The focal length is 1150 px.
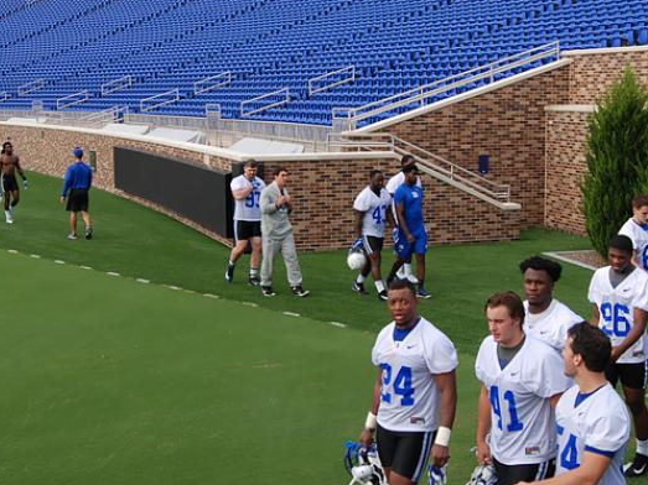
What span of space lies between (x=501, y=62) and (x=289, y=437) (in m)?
15.0

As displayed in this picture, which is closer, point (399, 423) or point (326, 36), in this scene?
point (399, 423)

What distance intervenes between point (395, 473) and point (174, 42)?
36176mm

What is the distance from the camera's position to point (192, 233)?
69.7 ft

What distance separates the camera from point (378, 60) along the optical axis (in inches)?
1138

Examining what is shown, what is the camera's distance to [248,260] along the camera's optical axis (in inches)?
708

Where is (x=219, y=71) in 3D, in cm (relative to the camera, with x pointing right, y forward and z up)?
(-316, 3506, 522)

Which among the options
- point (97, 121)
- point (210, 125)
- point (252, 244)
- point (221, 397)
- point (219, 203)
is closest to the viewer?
point (221, 397)

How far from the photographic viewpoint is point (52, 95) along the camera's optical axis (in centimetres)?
4019

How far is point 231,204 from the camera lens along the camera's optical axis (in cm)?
1976

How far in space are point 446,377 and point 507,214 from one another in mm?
14184

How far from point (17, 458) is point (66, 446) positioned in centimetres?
41

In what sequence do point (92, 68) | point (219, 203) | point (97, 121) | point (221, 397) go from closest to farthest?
point (221, 397) → point (219, 203) → point (97, 121) → point (92, 68)

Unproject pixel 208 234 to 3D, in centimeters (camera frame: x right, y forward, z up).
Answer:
(-208, 2081, 14)

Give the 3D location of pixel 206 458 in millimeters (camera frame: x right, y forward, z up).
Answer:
(-887, 8686, -1632)

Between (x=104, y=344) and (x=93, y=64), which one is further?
(x=93, y=64)

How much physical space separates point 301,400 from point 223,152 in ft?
39.2

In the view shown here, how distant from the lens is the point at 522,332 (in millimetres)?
6081

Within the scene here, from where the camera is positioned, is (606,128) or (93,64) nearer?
(606,128)

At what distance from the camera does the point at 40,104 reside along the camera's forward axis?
38.2 m

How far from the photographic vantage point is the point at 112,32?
152 ft

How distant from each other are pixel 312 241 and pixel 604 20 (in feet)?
31.2

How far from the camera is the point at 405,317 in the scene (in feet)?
21.3
